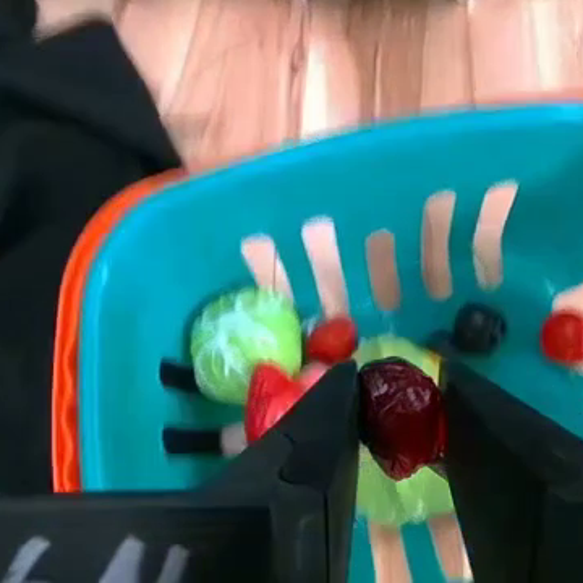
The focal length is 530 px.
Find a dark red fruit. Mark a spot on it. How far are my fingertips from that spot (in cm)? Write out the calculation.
Where the fingertips would meet: pixel (407, 382), depth ≈ 10.9 cm
Dark red fruit: pixel (400, 397), depth ≈ 9.4 cm
Ahead = object depth − fingertip depth = 9.4 − 10.9 = -1.5 cm
Right of the fingertips ≈ -0.3 cm
Down from the fingertips ≈ 0.0 cm
Total distance = √(ahead² + right² + down²) = √((-1.5)² + (-0.3)² + 0.0²) = 1.5 cm
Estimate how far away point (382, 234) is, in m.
0.234
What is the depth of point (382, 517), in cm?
20.1
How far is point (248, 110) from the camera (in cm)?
30.8
